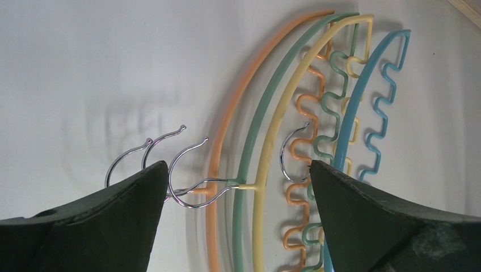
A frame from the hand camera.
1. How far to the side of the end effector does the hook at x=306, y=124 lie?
72 mm to the right.
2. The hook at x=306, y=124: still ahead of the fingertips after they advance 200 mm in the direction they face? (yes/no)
No.
